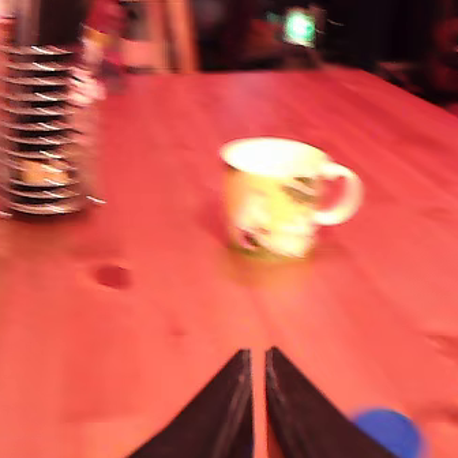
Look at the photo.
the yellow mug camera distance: 46.8 cm
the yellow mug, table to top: 6.3 cm
